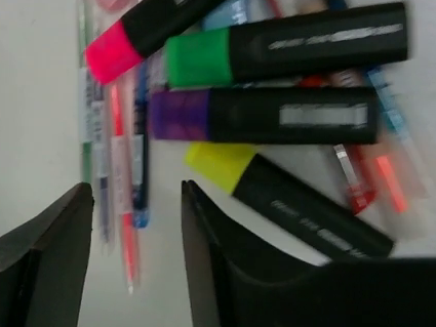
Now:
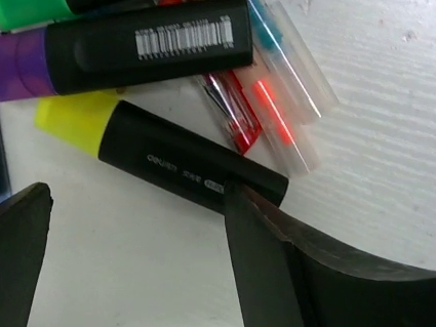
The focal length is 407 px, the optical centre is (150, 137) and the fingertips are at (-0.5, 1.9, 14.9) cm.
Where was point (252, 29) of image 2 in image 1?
[380, 114]
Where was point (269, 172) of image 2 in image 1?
[376, 232]
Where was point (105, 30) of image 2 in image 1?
[258, 100]
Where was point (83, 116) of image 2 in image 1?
[224, 161]
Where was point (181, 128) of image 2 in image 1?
[304, 183]
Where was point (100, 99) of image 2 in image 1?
[239, 150]
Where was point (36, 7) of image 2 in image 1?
[204, 74]
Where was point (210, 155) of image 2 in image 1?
[327, 210]
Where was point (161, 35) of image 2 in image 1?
[303, 110]
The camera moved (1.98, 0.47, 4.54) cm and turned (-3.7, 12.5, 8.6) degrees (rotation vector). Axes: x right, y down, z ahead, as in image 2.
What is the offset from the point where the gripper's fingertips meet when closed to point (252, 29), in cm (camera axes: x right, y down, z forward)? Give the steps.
Match in image 1: (380, 114)
Lens distortion: small
Without the rotation = (380, 114) rotated by (3.7, -12.5, -8.6) degrees = (269, 66)
Parallax in y = 66 - 29 = 37 px
Pixels from centre = 66 - 137 = -71 px
Depth = (focal length · move down - pixels from centre · move ahead) / parallax = (407 · 0.47 - (-71) · 4.54) / 37 = (191.29 - (-322.34)) / 37 = 513.63 / 37 = 13.9 cm
Right of the camera = (x - centre x) · depth / focal length = (252 - 150) · 13.9 / 407 = 3.5 cm
Down from the camera = (y - centre y) · depth / focal length = (29 - 137) · 13.9 / 407 = -3.7 cm
From the fingertips = (right, down, depth) - fingertips = (3.5, -3.7, 13.9) - (-0.5, 1.9, 14.9) = (4.0, -5.6, -1.0) cm
Would closing now pinch that exact spot? no
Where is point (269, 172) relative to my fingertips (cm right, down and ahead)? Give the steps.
Match in image 1: (376, 232)
Lens distortion: too large to triangulate
Estimated depth ≈ 15.3 cm
Right of the camera = (x - centre x) · depth / focal length = (269 - 150) · 15.3 / 407 = 4.5 cm
Down from the camera = (y - centre y) · depth / focal length = (172 - 137) · 15.3 / 407 = 1.3 cm
From the fingertips = (right, down, depth) - fingertips = (4.5, 1.3, 15.3) - (-0.5, 1.9, 14.9) = (5.0, -0.6, 0.4) cm
Would closing now pinch that exact spot? maybe
